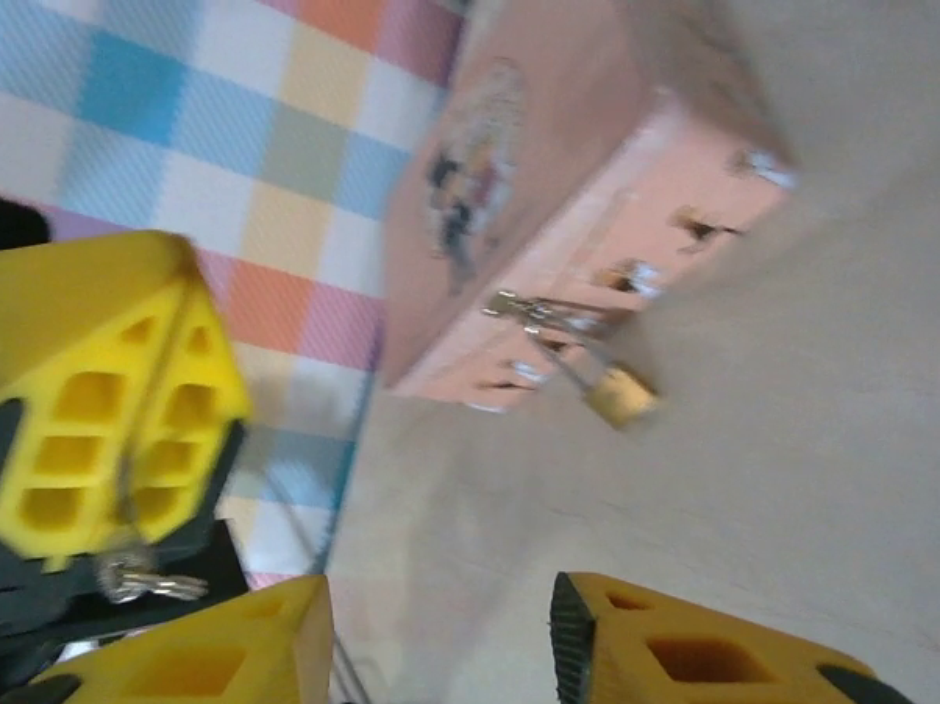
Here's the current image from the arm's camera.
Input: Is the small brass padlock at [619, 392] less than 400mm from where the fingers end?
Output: yes
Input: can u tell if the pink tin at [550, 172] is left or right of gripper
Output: right
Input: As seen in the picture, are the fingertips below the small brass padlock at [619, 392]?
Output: yes
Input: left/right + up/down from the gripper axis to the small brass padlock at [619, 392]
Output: 0.090m to the right, 0.069m down
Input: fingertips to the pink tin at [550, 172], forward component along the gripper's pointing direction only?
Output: about 0.223m
